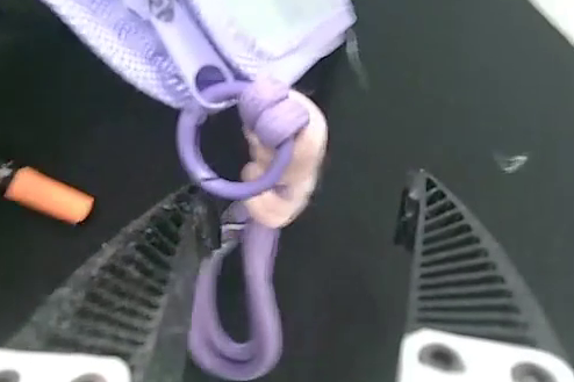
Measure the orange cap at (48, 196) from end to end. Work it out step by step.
Actual span ≈ 2.7 cm
Edge pixels: (13, 180), (87, 215)
Span in the image = √((87 − 13)² + (215 − 180)²) = 82 px
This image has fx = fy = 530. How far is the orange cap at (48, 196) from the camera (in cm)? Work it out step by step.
Distance = focal length × actual span / span in the image = 530 × 2.7 / 82 = 17.5 cm
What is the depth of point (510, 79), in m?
0.36
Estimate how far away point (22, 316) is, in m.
0.17
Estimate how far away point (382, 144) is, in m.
0.28
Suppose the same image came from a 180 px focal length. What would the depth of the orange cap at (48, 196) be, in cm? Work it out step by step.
Distance = focal length × actual span / span in the image = 180 × 2.7 / 82 = 5.9 cm
